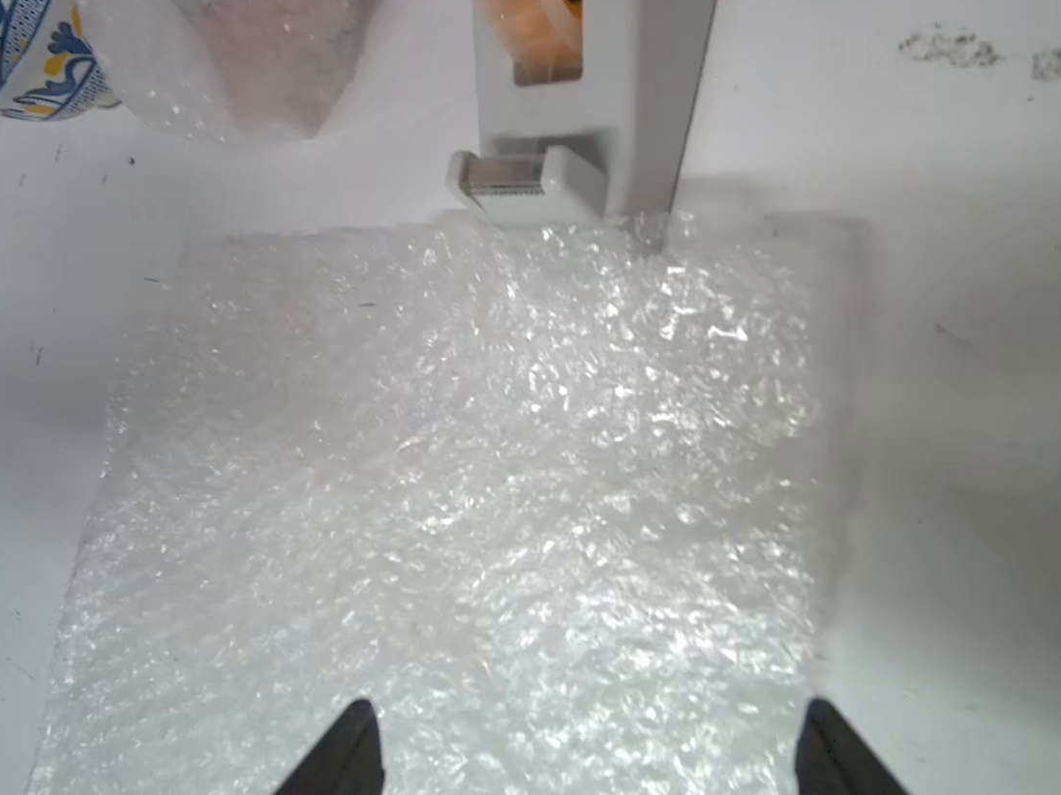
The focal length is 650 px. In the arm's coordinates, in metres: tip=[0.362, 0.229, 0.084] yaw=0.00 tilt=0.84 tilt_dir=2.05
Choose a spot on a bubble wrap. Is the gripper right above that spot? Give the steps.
Bubble wrap: at (473, 491)
Spot straight below the gripper: (725, 664)
Gap right in the image ≈ -0.076 m
Gap up in the image ≈ 0.040 m
Image right, in the arm's axes = (cos(yaw), sin(yaw)) = (cos(0.00), sin(0.00)) = (1.000, 0.000)
Image up, in the arm's axes = (-sin(yaw), cos(yaw)) = (0.000, 1.000)
Move = gap right * image right + gap up * image up = -0.076 * (1.000, 0.000) + 0.040 * (0.000, 1.000) = (-0.076, 0.040) m
Target = tip + move = (0.362, 0.229) + (-0.076, 0.040) = (0.286, 0.269) m
Distance to move = sqrt((-0.076)^2 + 0.040^2) = 0.086 m
Lined up (within 0.02 m)? 0.086 >= 0.02, so no
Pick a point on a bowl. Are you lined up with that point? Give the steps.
Bowl: at (22, 68)
Spot straight below the gripper: (725, 664)
Gap right in the image ≈ -0.292 m
Gap up in the image ≈ 0.214 m
Image right, in the arm's axes = (cos(yaw), sin(yaw)) = (cos(0.00), sin(0.00)) = (1.000, 0.000)
Image up, in the arm's axes = (-sin(yaw), cos(yaw)) = (0.000, 1.000)
Move = gap right * image right + gap up * image up = -0.292 * (1.000, 0.000) + 0.214 * (0.000, 1.000) = (-0.292, 0.214) m
Target = tip + move = (0.362, 0.229) + (-0.292, 0.214) = (0.070, 0.443) m
Distance to move = sqrt((-0.292)^2 + 0.214^2) = 0.362 m
Lined up (within 0.02 m)? 0.362 >= 0.02, so no
